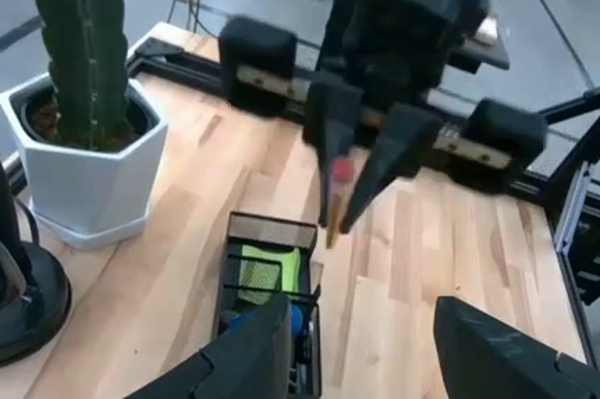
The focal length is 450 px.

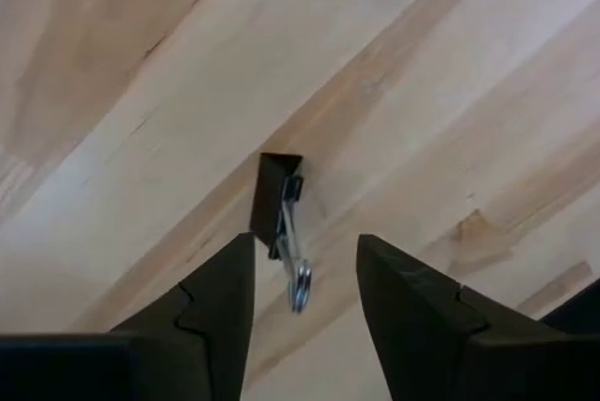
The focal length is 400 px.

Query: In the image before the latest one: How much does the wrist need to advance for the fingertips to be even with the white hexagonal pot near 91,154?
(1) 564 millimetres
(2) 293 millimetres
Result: (2) 293 millimetres
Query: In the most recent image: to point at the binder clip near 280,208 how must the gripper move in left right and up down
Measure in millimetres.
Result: left by 7 millimetres, up by 0 millimetres
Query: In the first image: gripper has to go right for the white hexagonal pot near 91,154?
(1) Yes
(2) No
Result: (2) No
